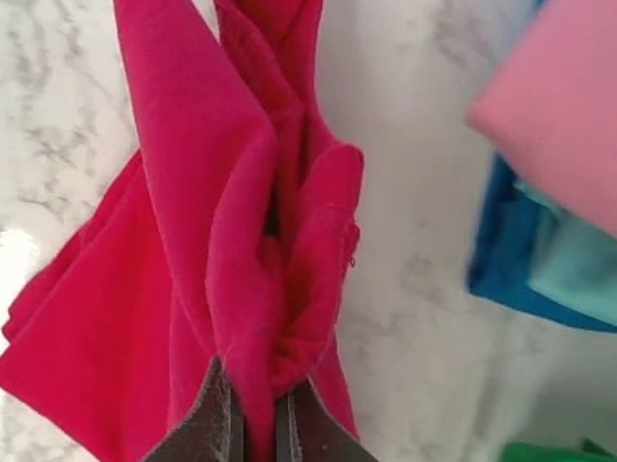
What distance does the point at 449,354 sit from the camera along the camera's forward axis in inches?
12.58

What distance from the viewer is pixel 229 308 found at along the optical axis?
5.00 inches

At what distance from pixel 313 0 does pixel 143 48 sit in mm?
101

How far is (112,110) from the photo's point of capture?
30.3cm

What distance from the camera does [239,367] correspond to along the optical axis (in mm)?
117

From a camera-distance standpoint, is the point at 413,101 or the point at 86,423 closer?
the point at 86,423

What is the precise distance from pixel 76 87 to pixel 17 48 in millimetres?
33

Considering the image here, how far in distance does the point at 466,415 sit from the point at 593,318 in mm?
81

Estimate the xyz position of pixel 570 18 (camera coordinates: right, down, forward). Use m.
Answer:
(0.088, -0.071, 0.228)

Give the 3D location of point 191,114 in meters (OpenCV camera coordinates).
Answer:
(-0.032, -0.032, 0.178)

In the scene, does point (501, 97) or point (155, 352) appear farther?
point (155, 352)

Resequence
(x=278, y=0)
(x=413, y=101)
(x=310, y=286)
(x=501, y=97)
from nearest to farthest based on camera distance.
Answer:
(x=310, y=286), (x=501, y=97), (x=278, y=0), (x=413, y=101)

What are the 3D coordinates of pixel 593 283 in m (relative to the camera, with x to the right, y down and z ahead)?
(0.117, 0.022, 0.271)

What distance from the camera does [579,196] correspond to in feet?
0.78

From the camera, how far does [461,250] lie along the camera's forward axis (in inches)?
12.56

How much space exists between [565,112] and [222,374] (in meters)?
0.16

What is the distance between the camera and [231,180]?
0.15m

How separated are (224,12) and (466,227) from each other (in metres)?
0.15

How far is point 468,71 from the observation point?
1.042 feet

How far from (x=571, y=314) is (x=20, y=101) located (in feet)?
0.91

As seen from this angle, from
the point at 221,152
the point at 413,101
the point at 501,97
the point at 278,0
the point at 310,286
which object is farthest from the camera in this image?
the point at 413,101

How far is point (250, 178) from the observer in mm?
149

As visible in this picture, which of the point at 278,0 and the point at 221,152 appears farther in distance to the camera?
the point at 278,0
